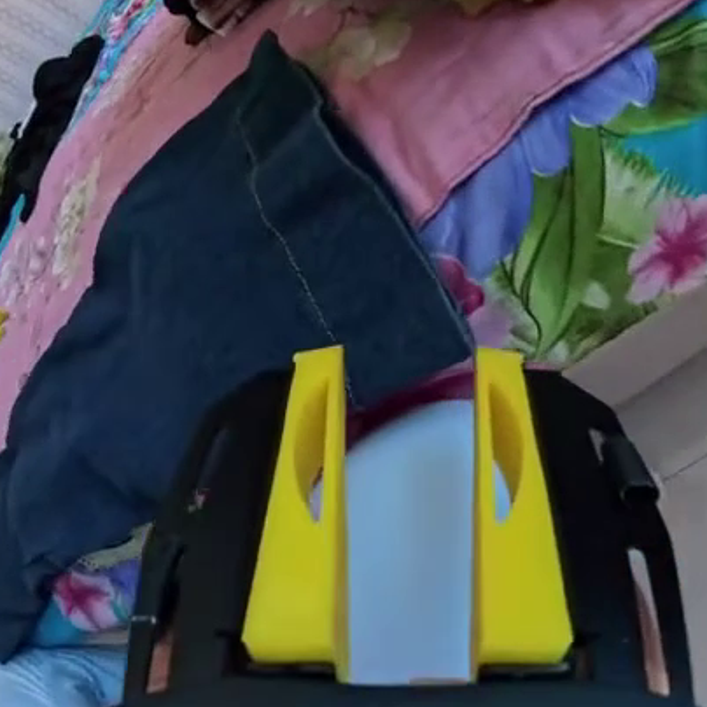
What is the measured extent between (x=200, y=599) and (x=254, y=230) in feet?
0.823

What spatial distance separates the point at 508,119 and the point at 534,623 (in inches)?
8.51

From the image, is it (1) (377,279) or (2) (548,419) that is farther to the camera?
(1) (377,279)

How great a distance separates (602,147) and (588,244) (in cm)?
4.8

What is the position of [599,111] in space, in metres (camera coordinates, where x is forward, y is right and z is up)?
(0.192, 0.112, 0.113)

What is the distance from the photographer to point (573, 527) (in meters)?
0.070

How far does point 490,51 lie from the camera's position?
21.7 cm

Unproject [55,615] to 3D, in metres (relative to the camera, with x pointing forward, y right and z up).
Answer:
(0.524, -0.392, -0.333)

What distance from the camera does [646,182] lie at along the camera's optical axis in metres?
0.197

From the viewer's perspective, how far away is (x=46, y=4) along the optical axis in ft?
4.150

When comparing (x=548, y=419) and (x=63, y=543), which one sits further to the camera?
(x=63, y=543)

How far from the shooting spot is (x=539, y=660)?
5.6cm

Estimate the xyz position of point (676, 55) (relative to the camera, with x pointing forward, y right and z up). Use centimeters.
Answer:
(17.1, 14.6, 13.9)

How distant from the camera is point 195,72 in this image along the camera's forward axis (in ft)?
1.673

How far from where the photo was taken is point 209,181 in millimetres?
325

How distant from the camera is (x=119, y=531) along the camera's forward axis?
0.386m

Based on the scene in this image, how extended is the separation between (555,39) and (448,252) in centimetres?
11.9

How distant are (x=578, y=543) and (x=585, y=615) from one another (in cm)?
1.2

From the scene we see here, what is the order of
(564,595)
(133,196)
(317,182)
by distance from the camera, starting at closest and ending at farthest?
(564,595) < (317,182) < (133,196)

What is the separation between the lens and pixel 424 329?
238mm

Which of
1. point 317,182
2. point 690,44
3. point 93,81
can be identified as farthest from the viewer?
point 93,81

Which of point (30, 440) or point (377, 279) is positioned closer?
point (377, 279)

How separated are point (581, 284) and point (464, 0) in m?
0.168
